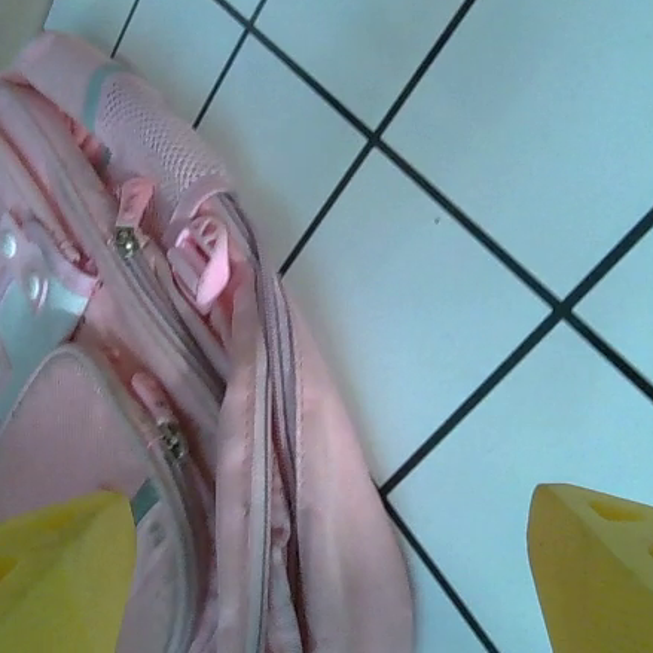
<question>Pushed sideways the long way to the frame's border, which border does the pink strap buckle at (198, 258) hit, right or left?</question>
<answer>Right.</answer>
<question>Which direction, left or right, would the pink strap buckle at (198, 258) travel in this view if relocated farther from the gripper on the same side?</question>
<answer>Left.</answer>
